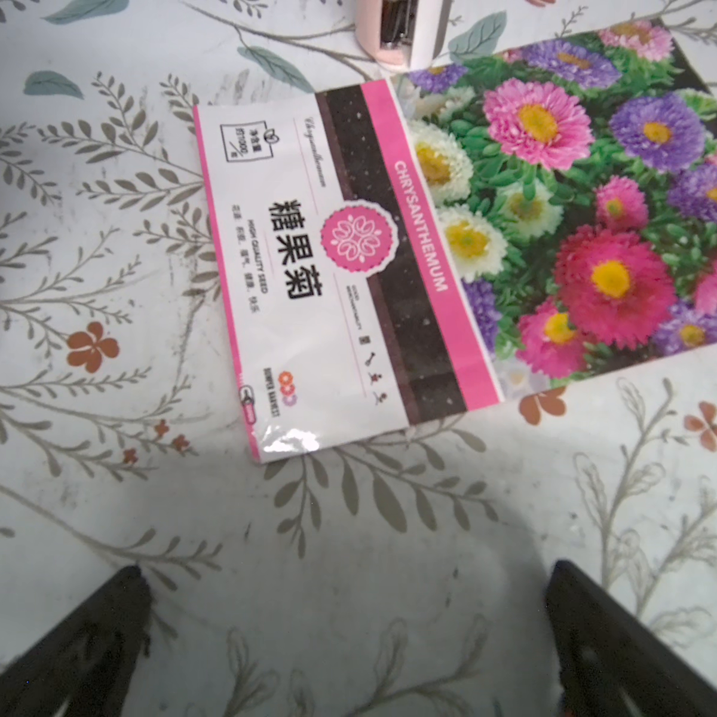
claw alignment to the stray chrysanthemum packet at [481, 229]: Right by 0.04m, up by 0.07m.
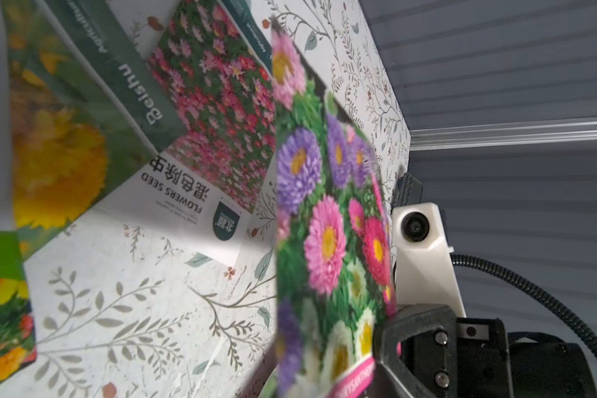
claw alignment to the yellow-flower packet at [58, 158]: Left by 0.12m, up by 0.06m.
